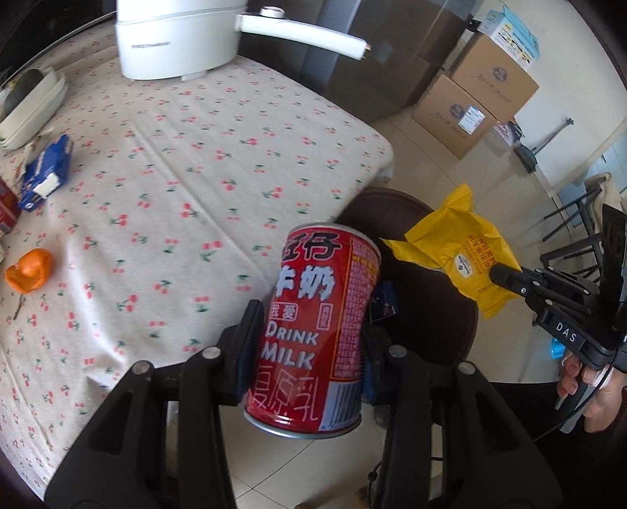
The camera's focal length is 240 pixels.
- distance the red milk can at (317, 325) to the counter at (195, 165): 19.3 cm
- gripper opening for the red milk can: 3.9 cm
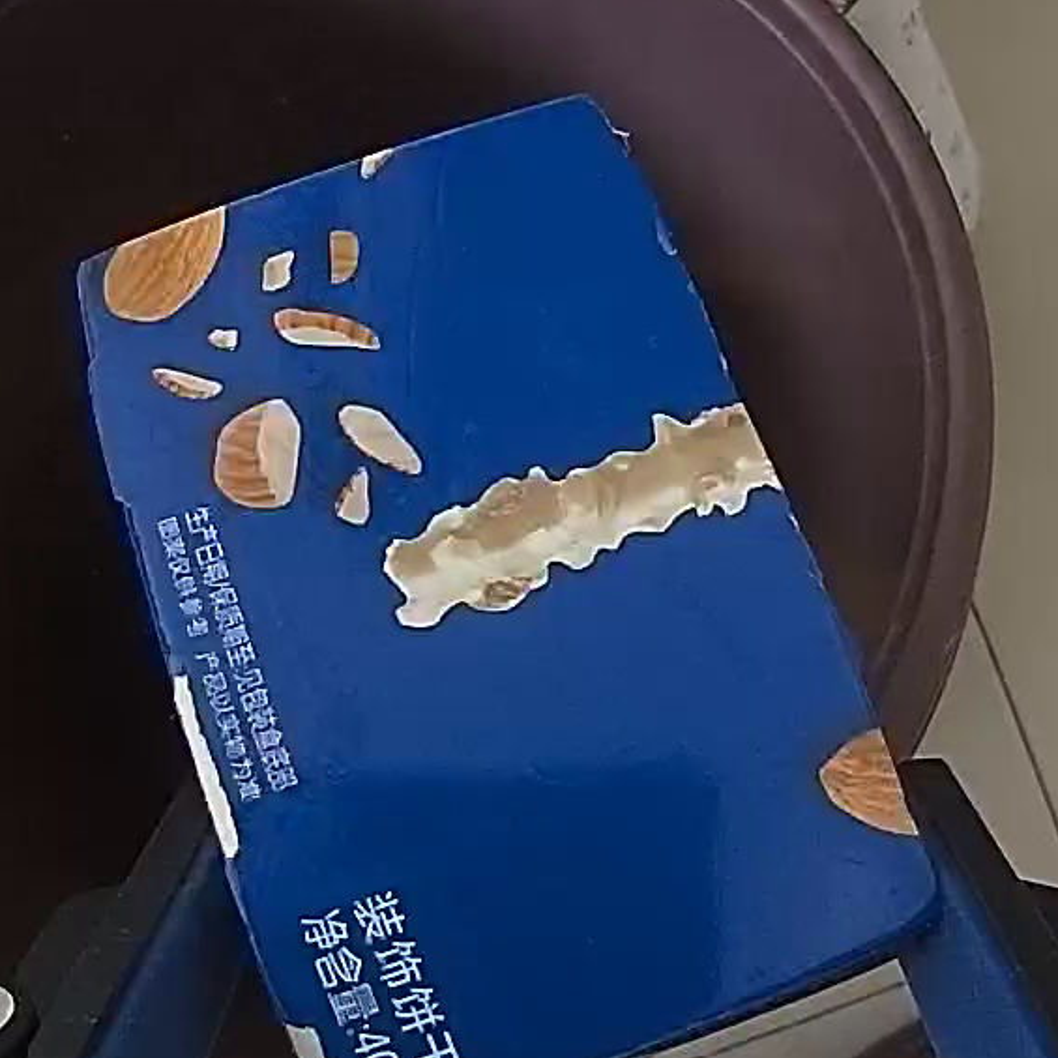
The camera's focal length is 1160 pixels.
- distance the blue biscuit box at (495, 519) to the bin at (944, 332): 10.0 cm
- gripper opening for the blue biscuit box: 5.7 cm
